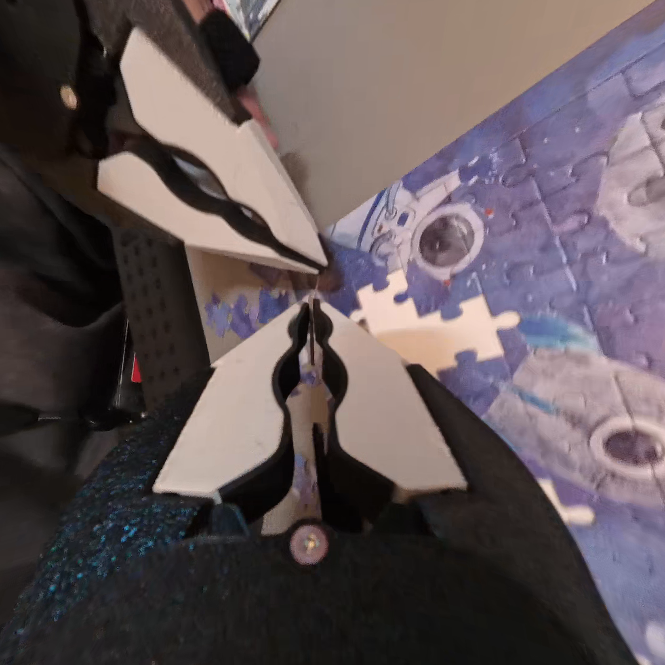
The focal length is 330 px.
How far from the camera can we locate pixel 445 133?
6.04 inches

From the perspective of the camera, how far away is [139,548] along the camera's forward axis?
52 millimetres

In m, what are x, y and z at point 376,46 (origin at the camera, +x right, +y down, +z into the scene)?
(0.021, -0.145, 0.169)

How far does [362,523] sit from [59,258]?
0.387 meters

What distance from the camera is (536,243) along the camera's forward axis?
13.6 cm

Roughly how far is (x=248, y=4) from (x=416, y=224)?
20.1 cm

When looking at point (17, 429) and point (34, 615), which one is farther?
point (17, 429)

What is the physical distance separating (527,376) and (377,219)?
0.344ft

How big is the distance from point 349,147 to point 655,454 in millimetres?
190

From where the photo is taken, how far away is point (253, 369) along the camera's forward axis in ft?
0.304

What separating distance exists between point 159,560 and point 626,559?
165mm

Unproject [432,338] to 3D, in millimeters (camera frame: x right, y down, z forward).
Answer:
(49, 3, 165)

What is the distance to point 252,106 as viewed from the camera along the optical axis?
6.05 inches

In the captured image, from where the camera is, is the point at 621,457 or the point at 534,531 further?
the point at 621,457

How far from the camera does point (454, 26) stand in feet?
0.482

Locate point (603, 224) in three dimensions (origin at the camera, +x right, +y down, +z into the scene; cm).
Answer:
(9.7, -3.9, 12.4)

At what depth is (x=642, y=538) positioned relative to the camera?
12.4cm

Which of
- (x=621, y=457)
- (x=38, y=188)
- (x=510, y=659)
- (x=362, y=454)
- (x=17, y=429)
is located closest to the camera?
(x=510, y=659)

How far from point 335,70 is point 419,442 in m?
0.205

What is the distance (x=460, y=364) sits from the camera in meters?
0.158

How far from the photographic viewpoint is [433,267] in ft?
0.531

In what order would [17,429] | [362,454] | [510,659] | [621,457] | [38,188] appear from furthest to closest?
[38,188], [17,429], [621,457], [362,454], [510,659]

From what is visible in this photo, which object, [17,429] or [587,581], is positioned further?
[17,429]
